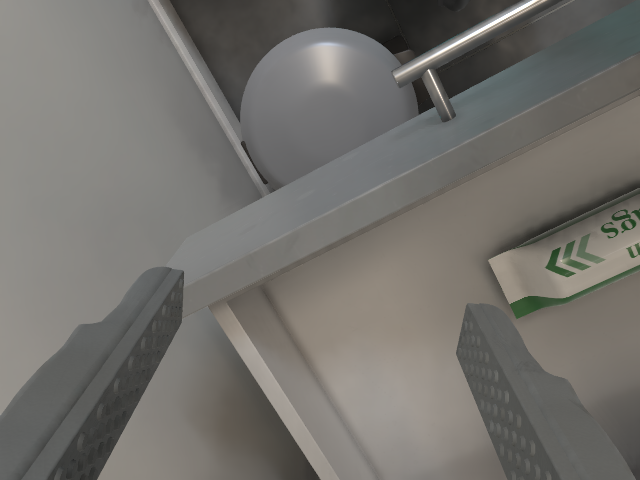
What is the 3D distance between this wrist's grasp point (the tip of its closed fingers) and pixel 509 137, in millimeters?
183

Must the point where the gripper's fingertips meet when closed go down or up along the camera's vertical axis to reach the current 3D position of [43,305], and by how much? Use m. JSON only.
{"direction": "down", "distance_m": 0.023}

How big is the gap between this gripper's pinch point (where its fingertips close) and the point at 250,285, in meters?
0.202

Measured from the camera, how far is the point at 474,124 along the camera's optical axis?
0.325 m

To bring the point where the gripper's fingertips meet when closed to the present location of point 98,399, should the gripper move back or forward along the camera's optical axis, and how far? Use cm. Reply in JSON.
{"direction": "back", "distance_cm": 6.4}

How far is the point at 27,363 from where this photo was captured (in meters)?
0.350

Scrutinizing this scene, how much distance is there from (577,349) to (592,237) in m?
0.119

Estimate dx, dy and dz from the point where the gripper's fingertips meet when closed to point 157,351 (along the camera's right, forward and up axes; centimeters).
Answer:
(-4.1, -2.4, -0.7)

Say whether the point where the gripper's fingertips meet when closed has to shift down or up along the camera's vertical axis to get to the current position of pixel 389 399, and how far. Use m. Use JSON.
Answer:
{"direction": "down", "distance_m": 0.111}

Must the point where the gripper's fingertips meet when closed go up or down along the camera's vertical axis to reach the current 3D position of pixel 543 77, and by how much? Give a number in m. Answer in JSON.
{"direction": "up", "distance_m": 0.116}

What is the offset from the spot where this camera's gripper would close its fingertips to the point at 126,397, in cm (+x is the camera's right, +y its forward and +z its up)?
(-4.0, -4.9, -1.1)

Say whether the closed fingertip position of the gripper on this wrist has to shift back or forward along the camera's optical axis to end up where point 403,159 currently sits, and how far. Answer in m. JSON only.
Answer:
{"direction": "forward", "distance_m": 0.169}

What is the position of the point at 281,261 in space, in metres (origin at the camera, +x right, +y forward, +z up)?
(-0.022, 0.327, -0.012)

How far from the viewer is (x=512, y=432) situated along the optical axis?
0.391 ft

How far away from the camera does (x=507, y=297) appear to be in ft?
1.385

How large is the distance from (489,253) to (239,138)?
29.50 inches

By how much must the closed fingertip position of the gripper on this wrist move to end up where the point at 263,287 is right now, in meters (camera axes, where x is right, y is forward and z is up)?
(-0.044, 0.283, -0.016)

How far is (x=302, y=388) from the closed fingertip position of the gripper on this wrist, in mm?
277

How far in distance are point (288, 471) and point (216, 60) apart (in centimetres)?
80.1

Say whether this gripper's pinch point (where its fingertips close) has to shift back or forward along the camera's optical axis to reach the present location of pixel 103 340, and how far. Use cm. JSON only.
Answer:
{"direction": "back", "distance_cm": 4.7}
